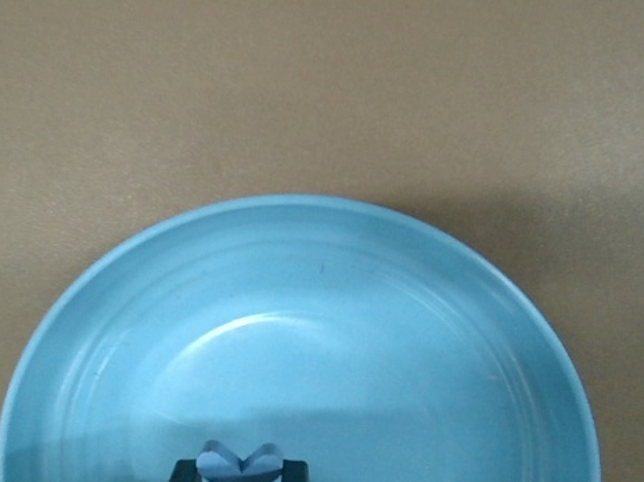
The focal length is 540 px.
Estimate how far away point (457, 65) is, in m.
0.18
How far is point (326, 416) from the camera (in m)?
0.20
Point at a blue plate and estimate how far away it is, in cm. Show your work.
Location: (326, 327)
Edge pixels: (28, 347), (593, 432)
Span in the image = sqrt((593 - 28)^2 + (432 - 347)^2) = 571 px
Physical span: about 18.2 cm
Distance from the camera = focal length * physical span / span in the image = 540 * 18.2 / 571 = 17.2 cm
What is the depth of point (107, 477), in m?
0.20
